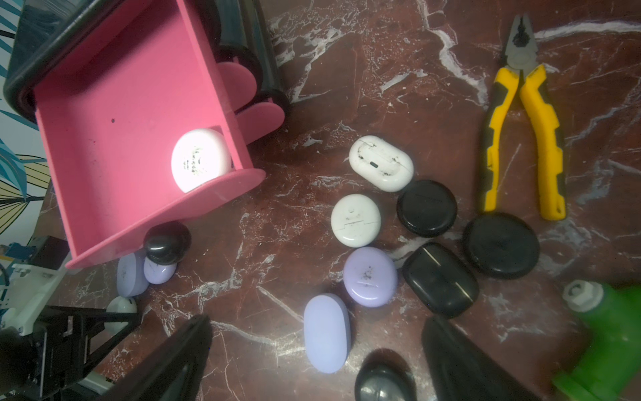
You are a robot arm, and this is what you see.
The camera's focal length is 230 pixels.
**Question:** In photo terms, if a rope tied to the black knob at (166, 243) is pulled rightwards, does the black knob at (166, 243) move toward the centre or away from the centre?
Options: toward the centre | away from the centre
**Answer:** toward the centre

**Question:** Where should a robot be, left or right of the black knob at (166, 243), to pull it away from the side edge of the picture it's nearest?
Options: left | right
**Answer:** right

